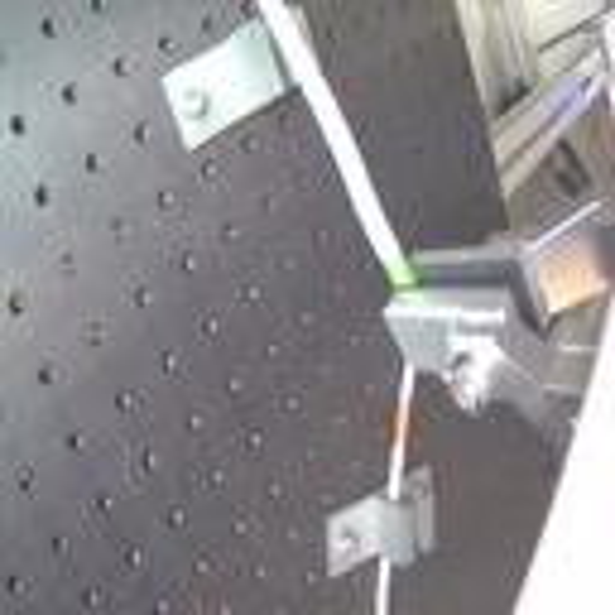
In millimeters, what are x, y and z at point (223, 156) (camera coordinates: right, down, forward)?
(-39, -56, 239)

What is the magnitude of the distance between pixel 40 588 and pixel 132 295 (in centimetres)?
10.4

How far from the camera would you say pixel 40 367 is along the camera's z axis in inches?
7.97

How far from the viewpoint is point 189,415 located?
9.30 inches

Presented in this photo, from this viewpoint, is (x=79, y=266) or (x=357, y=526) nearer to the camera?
(x=79, y=266)

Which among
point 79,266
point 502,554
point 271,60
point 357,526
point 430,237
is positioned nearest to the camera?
point 79,266

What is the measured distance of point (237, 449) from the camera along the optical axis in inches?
9.72

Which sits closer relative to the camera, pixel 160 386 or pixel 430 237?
pixel 160 386

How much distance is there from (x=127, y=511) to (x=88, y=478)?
22 millimetres

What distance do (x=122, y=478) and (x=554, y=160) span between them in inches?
28.27

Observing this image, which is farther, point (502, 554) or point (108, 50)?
point (502, 554)

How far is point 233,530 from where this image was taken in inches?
9.79

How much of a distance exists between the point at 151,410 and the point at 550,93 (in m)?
0.429

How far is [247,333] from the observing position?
24.9 centimetres

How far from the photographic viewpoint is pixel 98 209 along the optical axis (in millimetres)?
204

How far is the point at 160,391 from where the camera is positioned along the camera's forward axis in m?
0.223

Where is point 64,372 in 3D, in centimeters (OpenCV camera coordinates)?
(-9.9, 1.9, 19.7)

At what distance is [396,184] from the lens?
12.12 inches

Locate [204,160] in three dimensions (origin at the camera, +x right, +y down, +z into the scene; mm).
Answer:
(-47, -53, 233)

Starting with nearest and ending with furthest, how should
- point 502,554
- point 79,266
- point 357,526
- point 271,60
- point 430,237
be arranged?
point 79,266, point 271,60, point 357,526, point 430,237, point 502,554

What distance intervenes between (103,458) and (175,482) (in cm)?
3.6

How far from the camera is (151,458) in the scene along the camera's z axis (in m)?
0.226

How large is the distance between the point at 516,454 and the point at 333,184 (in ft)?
0.817
